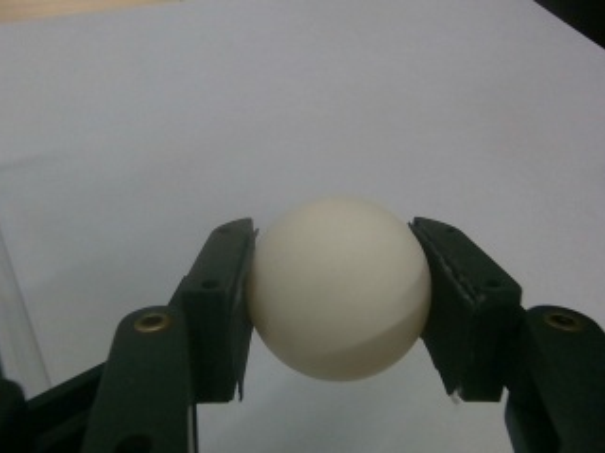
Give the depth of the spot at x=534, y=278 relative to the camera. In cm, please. The distance between the lens and the spot at x=534, y=278 is 23.7 centimetres.
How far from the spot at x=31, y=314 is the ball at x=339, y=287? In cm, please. The real-world distance between the ball at x=339, y=287 and the spot at x=31, y=314 is approximately 15.4 centimetres.
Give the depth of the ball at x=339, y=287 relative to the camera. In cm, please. From the lens, the ball at x=339, y=287 is about 6.6 centimetres away.
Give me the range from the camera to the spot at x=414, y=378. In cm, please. The distance between the lens and the spot at x=414, y=378 is 18.7 centimetres.
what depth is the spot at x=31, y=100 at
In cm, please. The estimated depth of the spot at x=31, y=100 from the camera is 22.6 centimetres.
